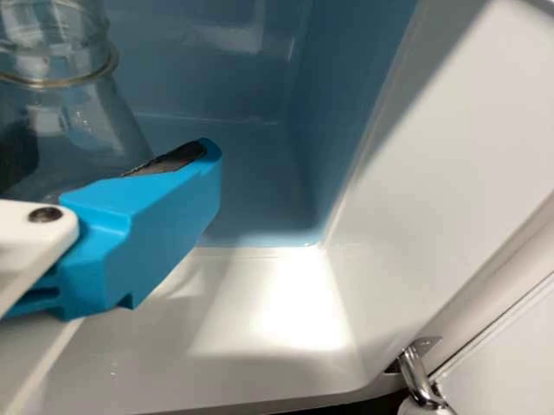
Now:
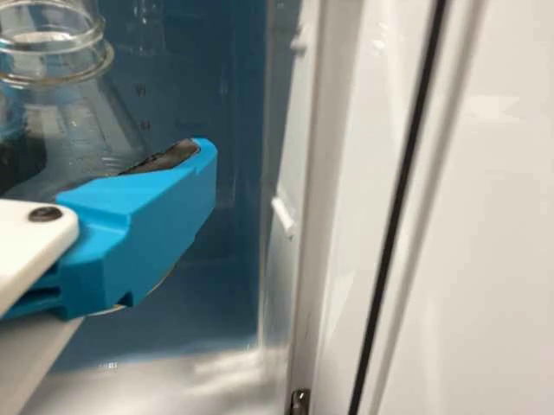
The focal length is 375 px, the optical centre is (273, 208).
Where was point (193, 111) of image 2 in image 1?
out of view
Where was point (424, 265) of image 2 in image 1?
out of view
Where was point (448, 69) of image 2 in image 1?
out of view
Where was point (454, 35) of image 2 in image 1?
out of view
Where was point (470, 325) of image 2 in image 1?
out of view
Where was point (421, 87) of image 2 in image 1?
out of view
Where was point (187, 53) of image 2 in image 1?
out of view
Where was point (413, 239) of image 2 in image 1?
out of view
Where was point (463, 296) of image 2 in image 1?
out of view
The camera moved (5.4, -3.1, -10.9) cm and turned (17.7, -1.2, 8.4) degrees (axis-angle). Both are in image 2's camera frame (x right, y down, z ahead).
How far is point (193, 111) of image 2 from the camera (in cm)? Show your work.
In image 1: out of view, so can't triangulate
Estimated depth ~ 34.3 cm
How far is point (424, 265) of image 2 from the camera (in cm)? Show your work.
In image 1: out of view, so can't triangulate
Estimated depth ~ 14.0 cm
